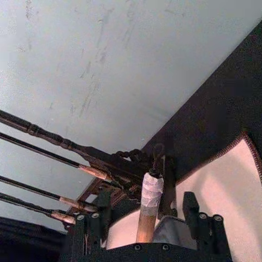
Is it the case that the surface at [20, 194] lies farther from the camera than the surface at [201, 163]?

yes

Tell me the distance from the camera to the brush located at [147, 218]. I need it in metres.

0.146

Report the depth value at the surface at [115, 124]. I need it in metres.

0.467

How much more distant from the viewpoint is the surface at [4, 208] than the surface at [31, 91] (metres)?

0.489

Not the pixel distance, the real one: how far is the brush located at [147, 218] from the surface at [31, 91] (metres)?

0.373

How far from the camera would you say the surface at [41, 153] is (metres)?

0.267

What's the z-distance of the surface at [78, 119] from the camera (metres)?

0.471

Please give distance of the surface at [41, 153] from the surface at [4, 208]. I need it in metres.

0.830

